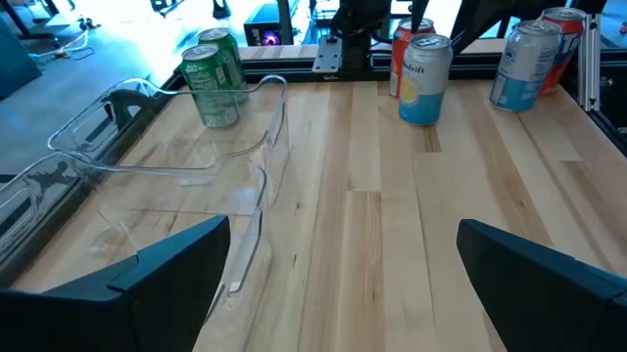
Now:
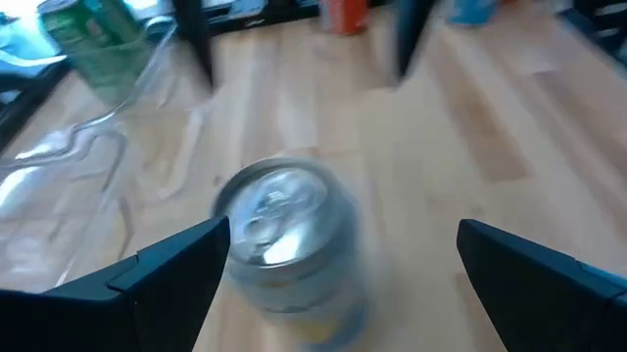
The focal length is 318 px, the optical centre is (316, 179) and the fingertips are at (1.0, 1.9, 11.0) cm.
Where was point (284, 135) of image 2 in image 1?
[353, 176]
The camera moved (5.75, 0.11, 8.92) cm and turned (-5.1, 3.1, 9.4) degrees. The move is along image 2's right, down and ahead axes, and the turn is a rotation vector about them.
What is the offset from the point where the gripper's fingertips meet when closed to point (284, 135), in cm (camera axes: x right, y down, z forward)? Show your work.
In image 1: (353, 176)
Lens distortion: small
Without the rotation = (353, 176) rotated by (5.1, -3.1, -9.4) degrees = (333, 143)
Disparity in x = 333 - 284 = 49 px
Pixels from centre = 333 - 316 = 17 px
Depth = (focal length · move right - pixels from centre · move ahead) / disparity = (318 · 5.75 - 17 · 8.92) / 49 = (1828.5 - 151.64) / 49 = 1676.86 / 49 = 34.2 cm
Right of the camera = (x - centre x) · depth / focal length = (284 - 316) · 34.2 / 318 = -3.4 cm
Down from the camera = (y - centre y) · depth / focal length = (135 - 179) · 34.2 / 318 = -4.7 cm
Offset = (right, down, depth) - fingertips = (-3.4, -4.7, 34.2) - (1.0, 1.9, 11.0) = (-4.4, -6.6, 23.2) cm
Between the fingers? no
